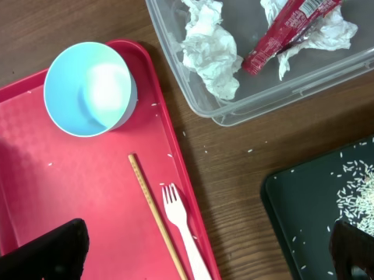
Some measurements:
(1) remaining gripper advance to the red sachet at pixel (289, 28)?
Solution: Around 24.7 cm to go.
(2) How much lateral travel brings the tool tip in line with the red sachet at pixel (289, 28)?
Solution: It's 9.2 cm right.
